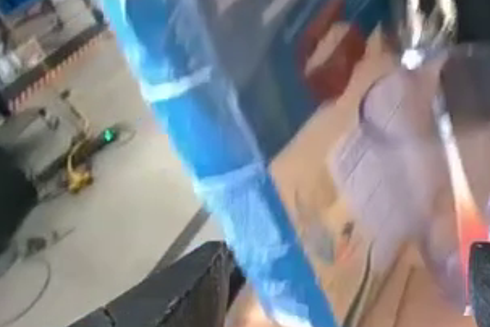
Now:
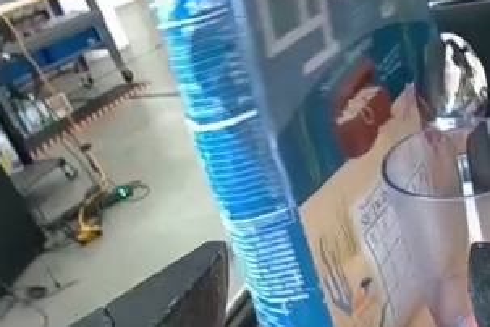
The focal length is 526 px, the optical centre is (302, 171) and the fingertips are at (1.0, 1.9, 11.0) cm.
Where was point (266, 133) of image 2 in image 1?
[224, 90]
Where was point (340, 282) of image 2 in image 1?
[320, 233]
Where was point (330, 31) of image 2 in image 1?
out of view
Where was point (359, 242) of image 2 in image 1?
[338, 189]
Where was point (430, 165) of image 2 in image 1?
[408, 102]
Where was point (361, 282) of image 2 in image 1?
[342, 230]
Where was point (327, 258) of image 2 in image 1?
[304, 211]
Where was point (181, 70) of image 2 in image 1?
[124, 31]
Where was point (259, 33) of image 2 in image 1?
out of view
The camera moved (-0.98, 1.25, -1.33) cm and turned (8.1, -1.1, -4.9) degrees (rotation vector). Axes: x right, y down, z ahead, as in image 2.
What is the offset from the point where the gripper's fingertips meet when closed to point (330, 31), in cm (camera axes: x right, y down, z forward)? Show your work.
Same point in image 1: out of view, so can't triangulate
Estimated depth ≈ 27.2 cm
Right of the camera = (x − centre x) × depth ÷ focal length = (330 − 302) × 27.2 ÷ 526 = 1.4 cm
Down from the camera = (y − centre y) × depth ÷ focal length = (31 − 171) × 27.2 ÷ 526 = -7.2 cm
From the fingertips = (right, down, depth) − fingertips = (1.4, -7.2, 27.2) − (1.0, 1.9, 11.0) = (0.4, -9.1, 16.2) cm
Between the fingers? no
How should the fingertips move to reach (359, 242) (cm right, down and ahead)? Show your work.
Same point in image 1: (338, 189)
Lens distortion: small
With the camera's turn undone = (338, 189) rotated by (-8.1, 1.1, 4.9) degrees = (344, 268)
Parallax in y = 268 − 242 = 26 px
Pixels from centre = 268 − 171 = 97 px
Depth = (focal length × move down − pixels from centre × move ahead) ÷ parallax = (526 × 1.25 − 97 × (-1.33)) ÷ 26 = (657.5 − (-129.01)) ÷ 26 = 786.51 ÷ 26 = 30.3 cm
Right of the camera = (x − centre x) × depth ÷ focal length = (359 − 302) × 30.3 ÷ 526 = 3.3 cm
Down from the camera = (y − centre y) × depth ÷ focal length = (242 − 171) × 30.3 ÷ 526 = 4.1 cm
From the fingertips = (right, down, depth) − fingertips = (3.3, 4.1, 30.3) − (1.0, 1.9, 11.0) = (2.3, 2.2, 19.3) cm
Between the fingers? no
